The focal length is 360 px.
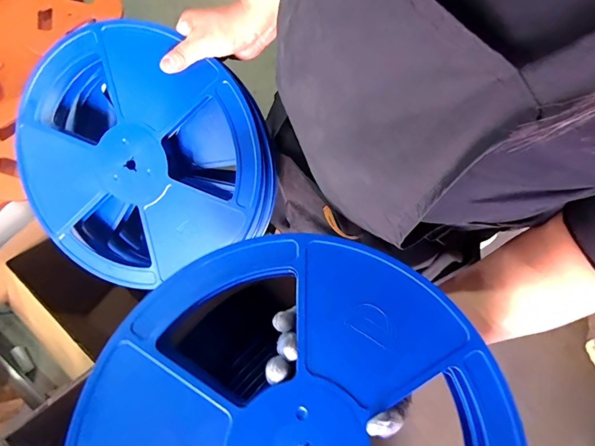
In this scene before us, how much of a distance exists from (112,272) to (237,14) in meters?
0.365

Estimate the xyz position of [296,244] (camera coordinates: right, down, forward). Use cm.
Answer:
(-0.1, 1.8, 31.5)

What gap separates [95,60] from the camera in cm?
43.6

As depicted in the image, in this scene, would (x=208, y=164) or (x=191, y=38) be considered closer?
(x=191, y=38)

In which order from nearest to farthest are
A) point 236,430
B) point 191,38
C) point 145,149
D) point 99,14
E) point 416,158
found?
point 416,158
point 236,430
point 191,38
point 145,149
point 99,14

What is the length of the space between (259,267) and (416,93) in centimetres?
18.1

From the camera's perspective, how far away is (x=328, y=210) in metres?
0.442

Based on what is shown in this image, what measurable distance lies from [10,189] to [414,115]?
891 mm

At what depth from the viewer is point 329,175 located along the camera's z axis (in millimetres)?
303

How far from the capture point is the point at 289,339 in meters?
0.292

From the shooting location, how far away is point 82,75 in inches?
17.64

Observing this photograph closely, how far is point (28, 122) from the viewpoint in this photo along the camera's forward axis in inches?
17.47

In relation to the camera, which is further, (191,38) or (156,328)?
(191,38)

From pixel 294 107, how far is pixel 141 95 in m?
0.224

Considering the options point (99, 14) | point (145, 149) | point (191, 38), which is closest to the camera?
point (191, 38)

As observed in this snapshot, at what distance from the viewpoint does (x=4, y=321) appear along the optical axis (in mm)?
1180

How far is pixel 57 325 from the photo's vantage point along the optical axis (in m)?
0.714

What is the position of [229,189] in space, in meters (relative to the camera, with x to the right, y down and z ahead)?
(-0.084, -0.042, 0.446)

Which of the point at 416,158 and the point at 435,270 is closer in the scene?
the point at 416,158

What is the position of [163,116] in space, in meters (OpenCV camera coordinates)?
(-0.160, -0.128, 0.426)

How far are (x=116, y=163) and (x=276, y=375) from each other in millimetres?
330

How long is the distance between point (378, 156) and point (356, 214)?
5.9 cm

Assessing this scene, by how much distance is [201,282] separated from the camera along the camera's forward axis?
30.4 cm
